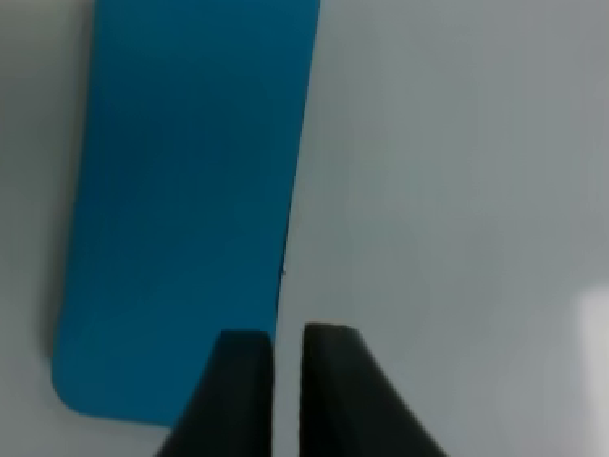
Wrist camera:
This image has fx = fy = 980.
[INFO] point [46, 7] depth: 23.8 centimeters.
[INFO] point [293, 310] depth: 24.8 centimeters.
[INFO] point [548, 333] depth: 24.7 centimeters.
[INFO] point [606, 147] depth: 24.3 centimeters.
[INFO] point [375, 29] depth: 24.1 centimeters.
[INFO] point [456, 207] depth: 24.4 centimeters.
